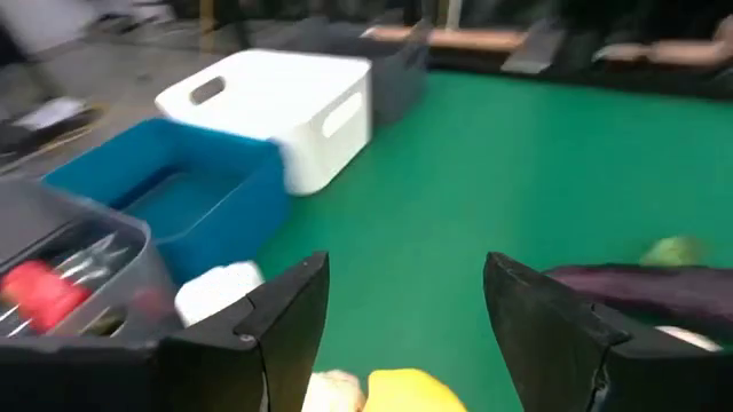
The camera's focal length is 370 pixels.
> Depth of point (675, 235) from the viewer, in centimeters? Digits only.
27.9
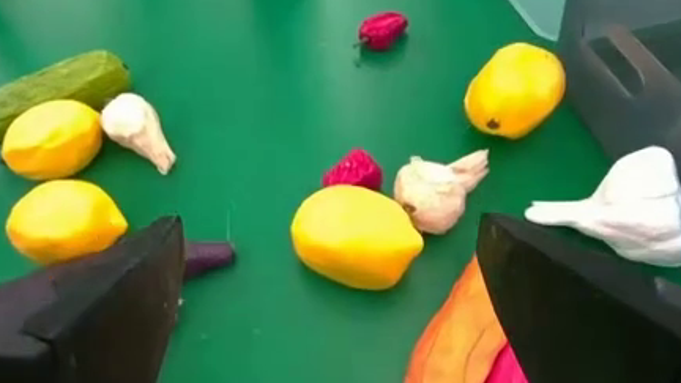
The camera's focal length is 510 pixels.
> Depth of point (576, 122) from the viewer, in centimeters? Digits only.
35.6
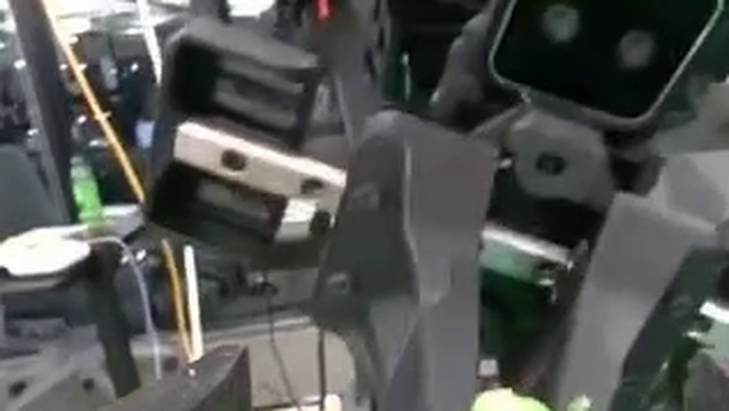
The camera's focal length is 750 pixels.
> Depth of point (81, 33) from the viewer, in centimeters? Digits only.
311.6
